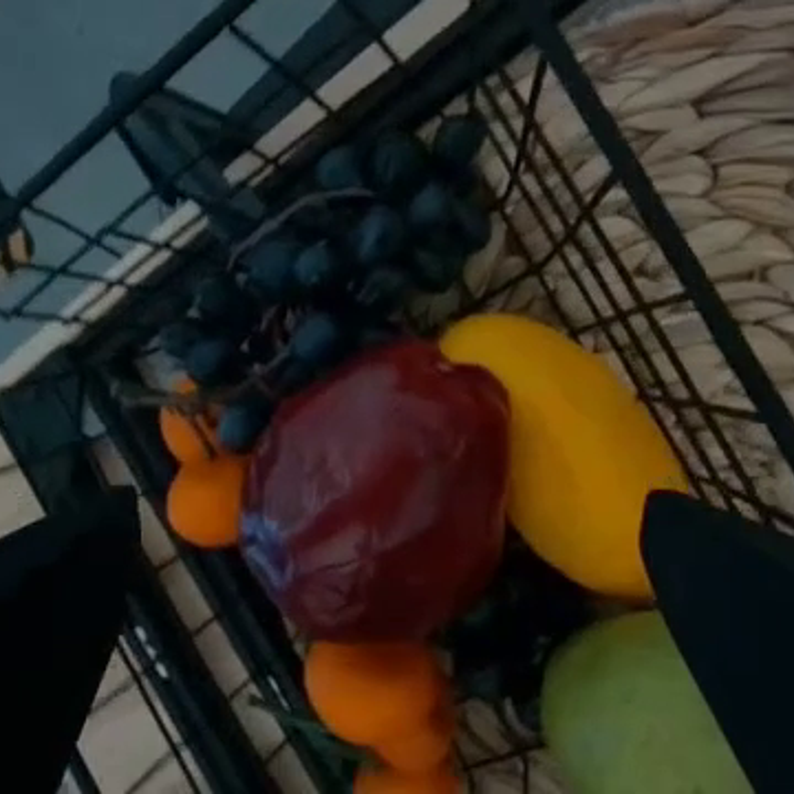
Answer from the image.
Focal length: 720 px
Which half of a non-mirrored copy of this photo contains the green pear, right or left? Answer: Right.
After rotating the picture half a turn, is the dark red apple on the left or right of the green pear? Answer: Right.
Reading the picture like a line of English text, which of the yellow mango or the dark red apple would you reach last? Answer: The yellow mango.
